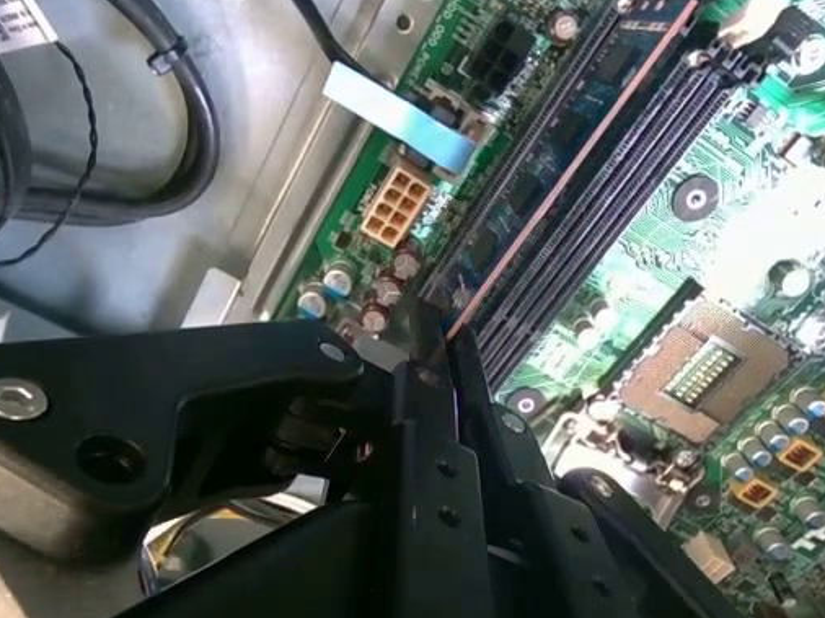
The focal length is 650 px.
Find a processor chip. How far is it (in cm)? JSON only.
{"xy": [711, 362], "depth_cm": 19.1}
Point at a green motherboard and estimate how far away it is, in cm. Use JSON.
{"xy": [744, 338], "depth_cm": 18.6}
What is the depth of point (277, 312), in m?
0.19
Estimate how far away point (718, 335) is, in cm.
18.6
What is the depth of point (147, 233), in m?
0.19
